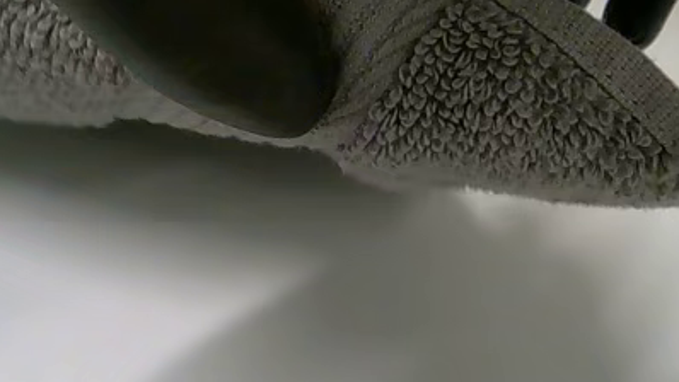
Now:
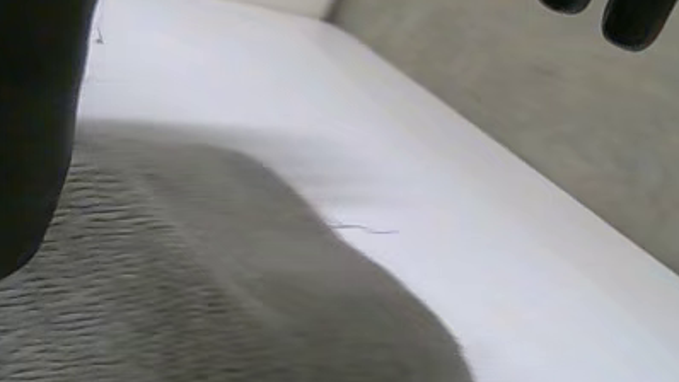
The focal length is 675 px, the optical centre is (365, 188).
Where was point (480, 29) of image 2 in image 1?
out of view
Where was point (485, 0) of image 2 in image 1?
out of view
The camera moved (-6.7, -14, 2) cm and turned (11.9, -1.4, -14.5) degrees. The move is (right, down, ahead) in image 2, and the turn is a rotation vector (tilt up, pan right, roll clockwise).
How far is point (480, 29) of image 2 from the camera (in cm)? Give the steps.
Same point in image 1: out of view, so can't triangulate
Depth: about 82.5 cm
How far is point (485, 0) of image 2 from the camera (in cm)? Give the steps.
Same point in image 1: out of view, so can't triangulate
Depth: about 81.8 cm
